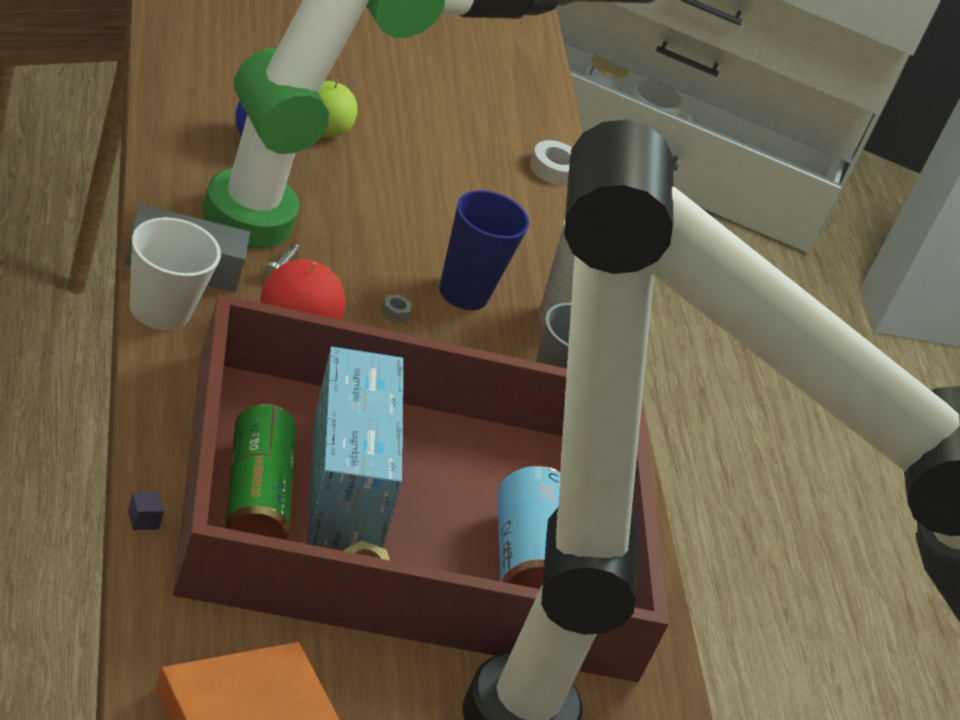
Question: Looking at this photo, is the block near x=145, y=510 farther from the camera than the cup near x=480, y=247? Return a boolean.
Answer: false

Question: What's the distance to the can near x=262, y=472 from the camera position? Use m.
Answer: 1.84 m from the camera.

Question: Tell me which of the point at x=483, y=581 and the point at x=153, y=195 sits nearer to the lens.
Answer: The point at x=483, y=581 is the nearer one.

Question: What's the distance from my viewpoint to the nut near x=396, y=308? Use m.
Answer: Roughly 2.15 m from the viewpoint.

